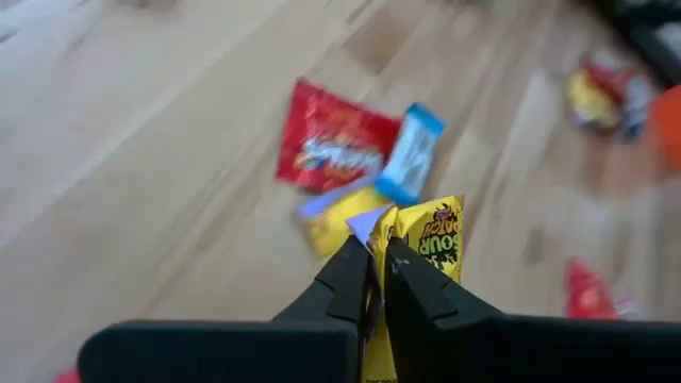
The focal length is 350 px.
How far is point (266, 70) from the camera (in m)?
0.235
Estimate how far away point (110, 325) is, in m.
0.160
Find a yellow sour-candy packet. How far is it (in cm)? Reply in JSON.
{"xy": [429, 223], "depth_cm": 12.3}
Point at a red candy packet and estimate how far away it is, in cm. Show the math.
Position in the image: (338, 136)
Opposite edges: (285, 126), (382, 166)
Span in the image = √((382 - 285)² + (166 - 126)²) = 105 px
Real span ≈ 7.1 cm
Depth = focal length · real span / span in the image = 350 · 7.1 / 105 = 23.7 cm
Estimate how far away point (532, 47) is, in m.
0.387
